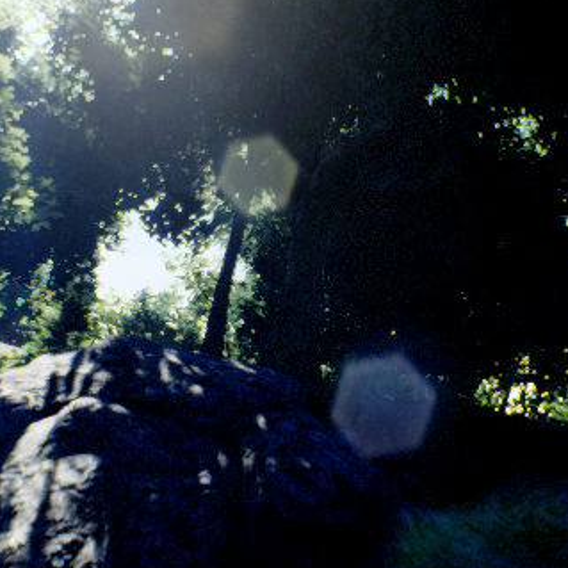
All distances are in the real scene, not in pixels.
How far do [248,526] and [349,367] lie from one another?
7.50 meters

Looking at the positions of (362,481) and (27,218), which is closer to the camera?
(27,218)

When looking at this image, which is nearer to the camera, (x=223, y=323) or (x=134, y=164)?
(x=223, y=323)

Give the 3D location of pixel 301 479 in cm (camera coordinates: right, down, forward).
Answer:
(23, 235, 690)

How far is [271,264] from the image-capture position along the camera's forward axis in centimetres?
4095

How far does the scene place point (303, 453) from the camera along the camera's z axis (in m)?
7.41

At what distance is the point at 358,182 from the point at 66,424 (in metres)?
21.5

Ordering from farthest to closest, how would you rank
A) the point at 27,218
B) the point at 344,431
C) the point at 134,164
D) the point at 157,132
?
1. the point at 134,164
2. the point at 157,132
3. the point at 344,431
4. the point at 27,218

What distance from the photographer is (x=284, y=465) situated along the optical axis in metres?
7.20

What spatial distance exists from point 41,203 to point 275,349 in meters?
21.7

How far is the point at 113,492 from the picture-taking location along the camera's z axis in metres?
6.61

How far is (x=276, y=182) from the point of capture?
1109 inches

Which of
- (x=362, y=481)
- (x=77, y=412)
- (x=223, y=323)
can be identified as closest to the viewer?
(x=362, y=481)

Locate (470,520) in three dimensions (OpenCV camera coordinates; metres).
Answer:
(2.31, 2.90, 6.94)

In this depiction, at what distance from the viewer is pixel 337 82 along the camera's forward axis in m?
24.7

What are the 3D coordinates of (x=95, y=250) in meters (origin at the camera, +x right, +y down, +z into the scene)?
(-14.39, -2.63, 44.46)

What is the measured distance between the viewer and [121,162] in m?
27.5

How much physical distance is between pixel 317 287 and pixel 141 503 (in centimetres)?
1980

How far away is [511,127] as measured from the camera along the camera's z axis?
30115 millimetres

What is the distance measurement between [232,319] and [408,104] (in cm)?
2102

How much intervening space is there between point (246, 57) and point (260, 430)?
24.7 meters

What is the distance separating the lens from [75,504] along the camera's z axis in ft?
21.0

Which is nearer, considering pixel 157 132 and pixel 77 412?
pixel 77 412
